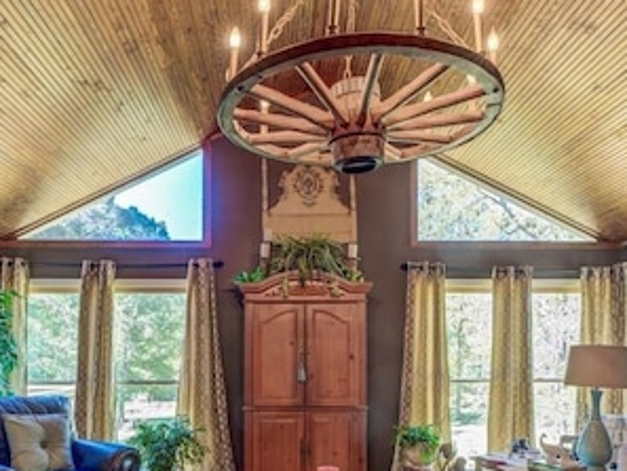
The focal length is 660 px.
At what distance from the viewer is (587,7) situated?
357 centimetres

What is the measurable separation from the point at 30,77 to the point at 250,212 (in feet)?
8.51

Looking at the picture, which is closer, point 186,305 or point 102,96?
point 102,96

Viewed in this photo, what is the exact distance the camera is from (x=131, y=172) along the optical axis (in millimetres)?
6140

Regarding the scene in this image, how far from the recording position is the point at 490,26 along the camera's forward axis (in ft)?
13.2

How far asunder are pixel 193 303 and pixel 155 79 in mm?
2092

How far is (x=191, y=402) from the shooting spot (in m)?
5.83

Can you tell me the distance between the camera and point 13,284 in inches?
234

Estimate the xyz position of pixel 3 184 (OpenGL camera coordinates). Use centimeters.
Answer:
(-241, 38, -512)

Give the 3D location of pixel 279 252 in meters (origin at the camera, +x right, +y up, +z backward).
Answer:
(-0.31, -0.16, -5.90)

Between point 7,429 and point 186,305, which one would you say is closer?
point 7,429

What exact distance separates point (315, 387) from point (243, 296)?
1.02m

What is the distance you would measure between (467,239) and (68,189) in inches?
145

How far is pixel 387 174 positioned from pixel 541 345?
2.16 m

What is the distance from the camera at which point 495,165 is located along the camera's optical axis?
19.8 ft

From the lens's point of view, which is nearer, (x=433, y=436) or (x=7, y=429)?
(x=7, y=429)

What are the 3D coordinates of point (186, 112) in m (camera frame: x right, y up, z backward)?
(-1.06, 1.01, -5.56)

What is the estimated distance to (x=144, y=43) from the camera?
427 cm

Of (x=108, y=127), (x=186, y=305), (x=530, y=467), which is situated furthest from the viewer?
(x=186, y=305)

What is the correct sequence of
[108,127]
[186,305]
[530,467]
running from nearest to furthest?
[530,467] < [108,127] < [186,305]

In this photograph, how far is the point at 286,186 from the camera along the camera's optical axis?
6211 mm

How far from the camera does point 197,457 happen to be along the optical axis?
549cm

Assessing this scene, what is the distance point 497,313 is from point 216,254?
2.66 meters
